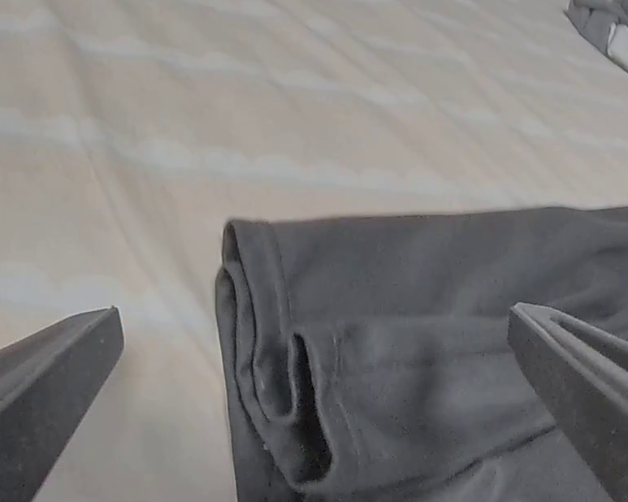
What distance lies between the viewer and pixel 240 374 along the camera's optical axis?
154mm

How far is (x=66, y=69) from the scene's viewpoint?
0.623ft

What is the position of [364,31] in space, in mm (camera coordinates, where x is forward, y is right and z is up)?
(311, 43, 177)

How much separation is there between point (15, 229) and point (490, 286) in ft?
0.676

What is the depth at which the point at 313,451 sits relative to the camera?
0.476 feet

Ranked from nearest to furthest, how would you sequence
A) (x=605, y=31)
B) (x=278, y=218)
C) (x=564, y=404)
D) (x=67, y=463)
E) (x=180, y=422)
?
1. (x=564, y=404)
2. (x=67, y=463)
3. (x=180, y=422)
4. (x=278, y=218)
5. (x=605, y=31)

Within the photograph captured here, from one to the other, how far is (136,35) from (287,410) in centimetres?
22.1

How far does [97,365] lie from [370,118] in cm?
21.1

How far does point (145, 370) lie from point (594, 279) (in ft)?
0.743

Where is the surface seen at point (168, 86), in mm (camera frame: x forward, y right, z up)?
(212, -82, 87)

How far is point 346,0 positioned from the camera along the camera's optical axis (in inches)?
13.12

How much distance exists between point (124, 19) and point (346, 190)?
0.591 feet

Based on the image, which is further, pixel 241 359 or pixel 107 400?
pixel 241 359

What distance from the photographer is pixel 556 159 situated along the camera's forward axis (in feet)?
0.988

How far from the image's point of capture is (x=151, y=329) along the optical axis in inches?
5.99

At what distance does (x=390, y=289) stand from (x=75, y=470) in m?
0.132

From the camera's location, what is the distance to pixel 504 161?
0.275 meters

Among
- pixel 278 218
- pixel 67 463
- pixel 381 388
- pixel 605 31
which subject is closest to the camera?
pixel 67 463

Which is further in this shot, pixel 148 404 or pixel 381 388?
pixel 381 388

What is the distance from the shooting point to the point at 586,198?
28.5cm

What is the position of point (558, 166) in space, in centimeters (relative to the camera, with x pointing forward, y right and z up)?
(29.8, 19.1, 5.5)

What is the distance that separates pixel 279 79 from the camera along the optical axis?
246mm
